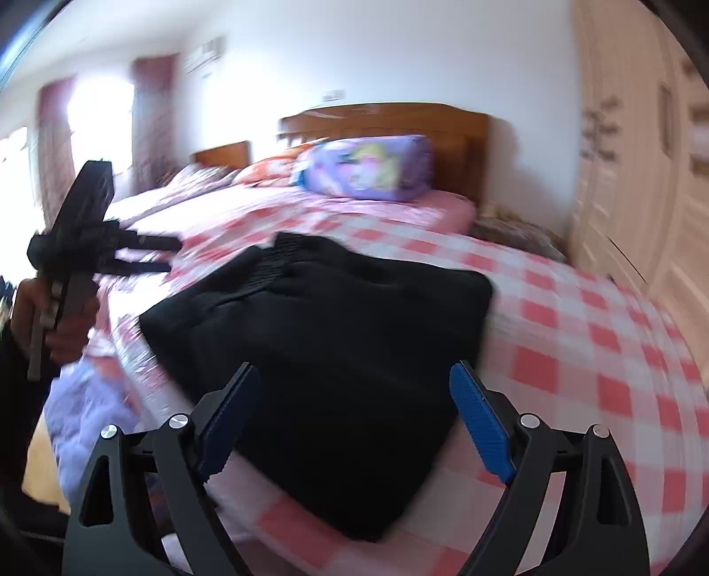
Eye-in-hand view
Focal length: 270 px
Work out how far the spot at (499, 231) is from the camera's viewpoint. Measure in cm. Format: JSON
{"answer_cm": 127}

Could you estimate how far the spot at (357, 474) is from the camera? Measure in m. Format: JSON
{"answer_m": 0.14}

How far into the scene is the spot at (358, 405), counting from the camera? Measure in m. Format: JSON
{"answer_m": 0.17}

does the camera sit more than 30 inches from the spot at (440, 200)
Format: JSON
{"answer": true}

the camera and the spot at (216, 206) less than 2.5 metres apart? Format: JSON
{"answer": true}

